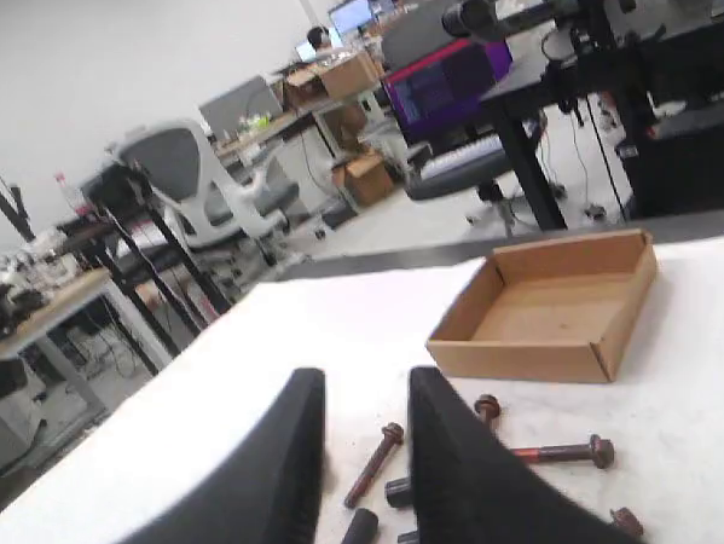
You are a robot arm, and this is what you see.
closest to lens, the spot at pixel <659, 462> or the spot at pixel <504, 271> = The spot at pixel <659, 462>
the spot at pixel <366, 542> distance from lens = 0.41 metres
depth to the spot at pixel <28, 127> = 4.47 metres
